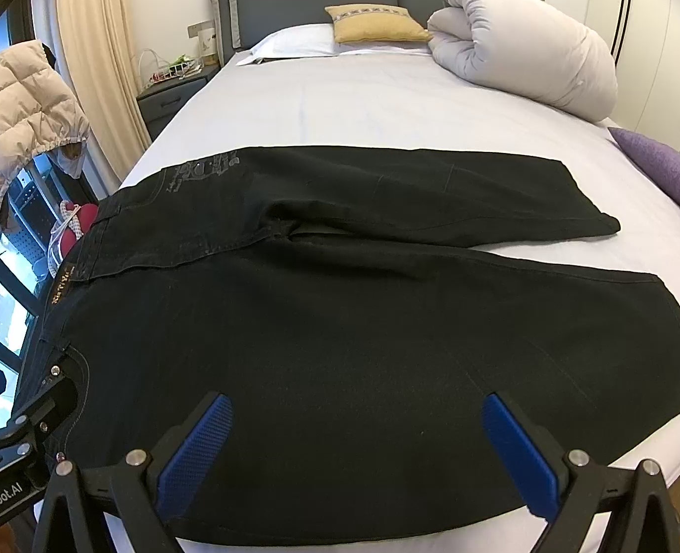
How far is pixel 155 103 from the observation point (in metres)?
1.227

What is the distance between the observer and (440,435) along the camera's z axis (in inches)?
7.08

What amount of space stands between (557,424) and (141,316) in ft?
1.242

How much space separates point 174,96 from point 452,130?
1.490 metres

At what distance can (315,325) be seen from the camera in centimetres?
23.8

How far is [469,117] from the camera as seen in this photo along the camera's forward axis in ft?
1.684

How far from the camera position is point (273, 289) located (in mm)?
258

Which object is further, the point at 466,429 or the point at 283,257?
the point at 283,257

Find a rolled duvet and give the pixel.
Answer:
(530, 44)

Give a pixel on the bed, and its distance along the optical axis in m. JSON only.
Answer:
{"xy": [356, 109], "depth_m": 0.528}

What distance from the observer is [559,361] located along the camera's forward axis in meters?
0.204

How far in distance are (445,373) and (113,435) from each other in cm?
27.8

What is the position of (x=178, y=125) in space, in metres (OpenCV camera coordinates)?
(-0.369, -0.348, 0.561)

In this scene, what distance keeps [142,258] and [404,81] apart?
73.0cm

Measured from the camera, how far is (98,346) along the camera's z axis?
0.744 feet

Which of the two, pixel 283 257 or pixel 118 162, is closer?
pixel 283 257

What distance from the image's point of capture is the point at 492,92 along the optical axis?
0.642 m

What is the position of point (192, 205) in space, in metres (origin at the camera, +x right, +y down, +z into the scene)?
(-0.175, -0.087, 0.327)

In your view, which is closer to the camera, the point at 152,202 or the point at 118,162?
the point at 152,202
